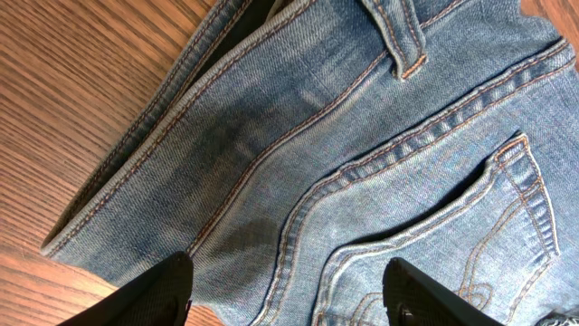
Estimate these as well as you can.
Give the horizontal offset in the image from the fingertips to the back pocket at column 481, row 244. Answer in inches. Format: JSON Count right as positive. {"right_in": 3.9}
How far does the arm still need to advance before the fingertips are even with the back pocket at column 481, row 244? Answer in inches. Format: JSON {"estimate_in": 1.8}
